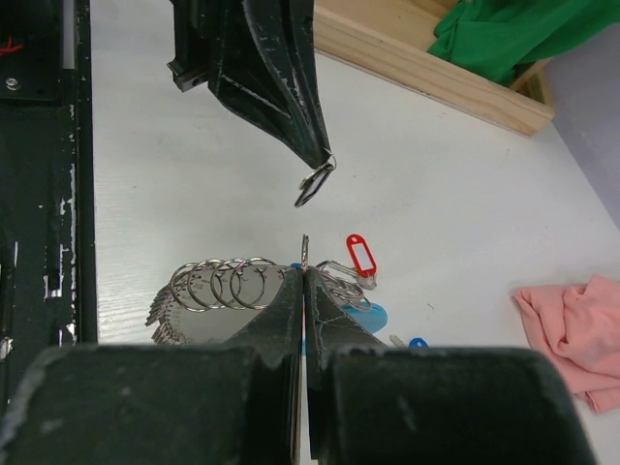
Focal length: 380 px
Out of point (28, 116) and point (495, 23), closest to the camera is point (28, 116).
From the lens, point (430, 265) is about 415 millimetres away.
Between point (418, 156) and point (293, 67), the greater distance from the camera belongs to point (418, 156).
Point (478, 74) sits 544 millimetres from the camera.
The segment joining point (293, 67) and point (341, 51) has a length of 350 millimetres.
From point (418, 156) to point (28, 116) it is 423 millimetres.
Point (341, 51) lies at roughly 513 millimetres from the camera.
